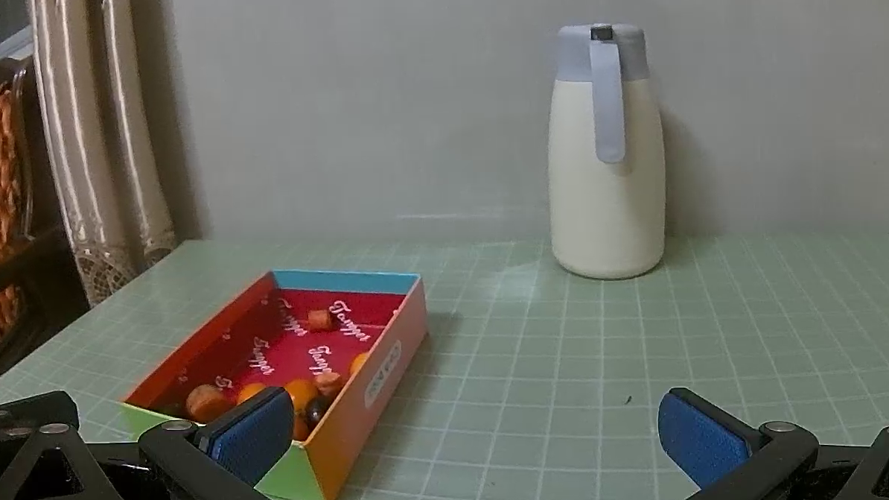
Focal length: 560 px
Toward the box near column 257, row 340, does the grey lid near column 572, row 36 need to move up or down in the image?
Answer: down
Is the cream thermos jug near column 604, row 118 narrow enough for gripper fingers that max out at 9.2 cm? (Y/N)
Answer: N
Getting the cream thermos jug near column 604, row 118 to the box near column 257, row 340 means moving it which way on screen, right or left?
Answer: left
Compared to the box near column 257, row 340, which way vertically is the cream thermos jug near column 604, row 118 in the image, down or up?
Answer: up
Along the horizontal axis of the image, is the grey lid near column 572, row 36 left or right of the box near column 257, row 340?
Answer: right
